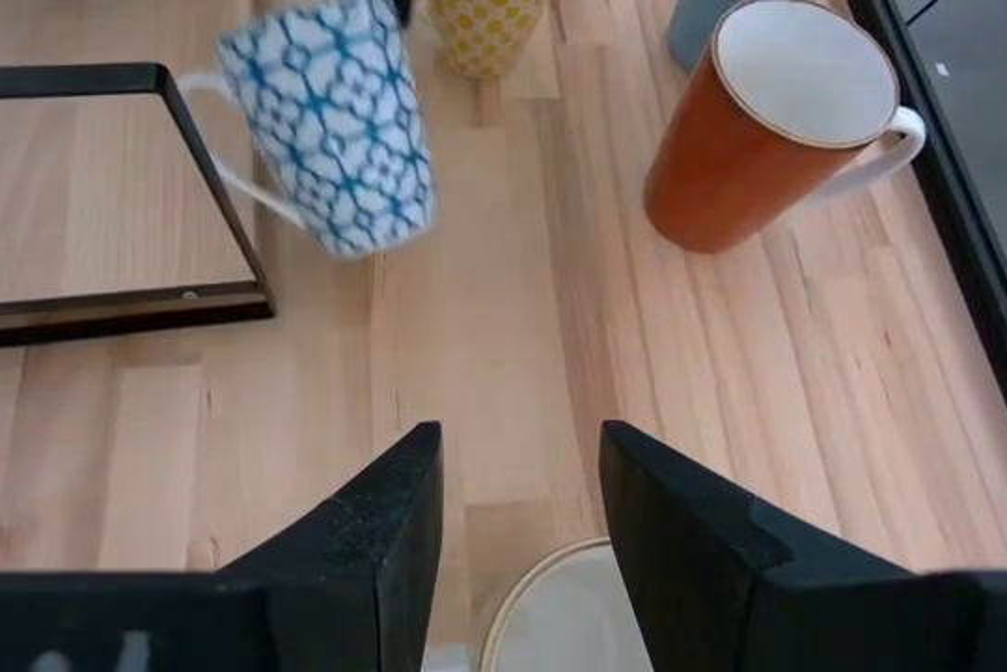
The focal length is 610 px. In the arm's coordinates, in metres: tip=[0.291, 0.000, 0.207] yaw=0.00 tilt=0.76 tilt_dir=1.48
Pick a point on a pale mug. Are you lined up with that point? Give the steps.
Pale mug: at (567, 602)
Going straight down, the gripper lands at: (458, 539)
Offset right in the image ≈ 0.055 m
Offset up in the image ≈ -0.030 m
Image right, in the arm's axes = (cos(yaw), sin(yaw)) = (cos(0.00), sin(0.00)) = (1.000, 0.000)
Image up, in the arm's axes = (-sin(yaw), cos(yaw)) = (0.000, 1.000)
Move = offset right · image right + offset up · image up = 0.055 · (1.000, 0.000) + (-0.030) · (0.000, 1.000) = (0.055, -0.030) m
New position = tip + move = (0.291, 0.000) + (0.055, -0.030) = (0.346, -0.030) m
Distance to move = √(0.055² + (-0.030)²) = 0.063 m
Lined up (within 0.02 m)? 0.063 ≥ 0.02, so no
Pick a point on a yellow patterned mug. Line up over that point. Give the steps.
Yellow patterned mug: at (485, 28)
Going straight down, the gripper lands at: (458, 539)
Offset right in the image ≈ 0.008 m
Offset up in the image ≈ 0.288 m
Image right, in the arm's axes = (cos(yaw), sin(yaw)) = (cos(0.00), sin(0.00)) = (1.000, 0.000)
Image up, in the arm's axes = (-sin(yaw), cos(yaw)) = (0.000, 1.000)
Move = offset right · image right + offset up · image up = 0.008 · (1.000, 0.000) + 0.288 · (0.000, 1.000) = (0.008, 0.288) m
New position = tip + move = (0.291, 0.000) + (0.008, 0.288) = (0.299, 0.288) m
Distance to move = √(0.008² + 0.288²) = 0.288 m
Already lined up (within 0.02 m)? 0.288 ≥ 0.02, so no
